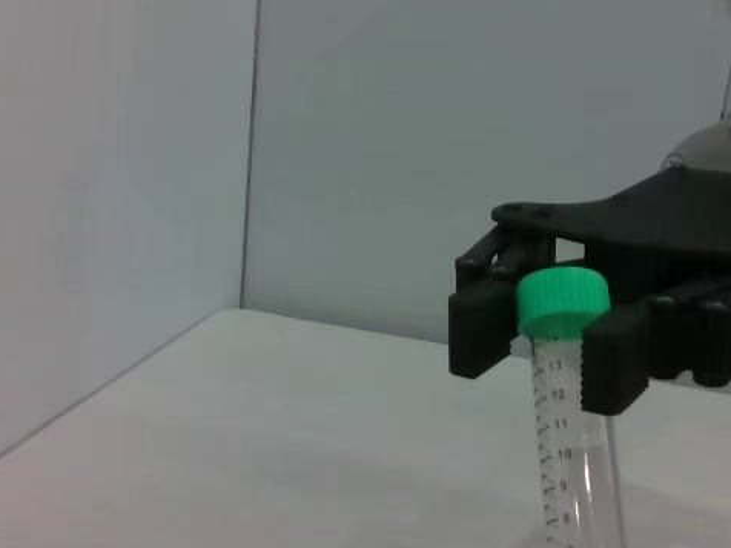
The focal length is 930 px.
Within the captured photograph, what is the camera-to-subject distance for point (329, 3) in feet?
2.432

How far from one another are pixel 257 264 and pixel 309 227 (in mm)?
61

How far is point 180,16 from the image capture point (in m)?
0.637

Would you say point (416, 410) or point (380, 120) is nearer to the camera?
point (416, 410)

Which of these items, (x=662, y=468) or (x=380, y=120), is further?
(x=380, y=120)

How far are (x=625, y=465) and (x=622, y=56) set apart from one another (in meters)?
0.300

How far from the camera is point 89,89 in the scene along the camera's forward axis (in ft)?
1.808

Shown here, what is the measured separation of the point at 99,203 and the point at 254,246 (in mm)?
243

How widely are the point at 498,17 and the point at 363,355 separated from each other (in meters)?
0.284

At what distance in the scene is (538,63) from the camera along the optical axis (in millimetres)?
711

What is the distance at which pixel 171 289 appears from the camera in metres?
0.703

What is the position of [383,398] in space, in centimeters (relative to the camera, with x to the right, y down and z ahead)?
(1.3, 8.9, 67.0)

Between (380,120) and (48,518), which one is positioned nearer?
(48,518)

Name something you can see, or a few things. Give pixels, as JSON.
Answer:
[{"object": "tube", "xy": [565, 429]}]

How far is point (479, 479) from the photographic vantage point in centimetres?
57.1

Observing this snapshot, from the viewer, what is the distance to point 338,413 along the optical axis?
640 millimetres

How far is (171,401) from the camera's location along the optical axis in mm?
633

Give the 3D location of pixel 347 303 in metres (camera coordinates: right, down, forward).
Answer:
(-0.015, 0.025, 0.808)
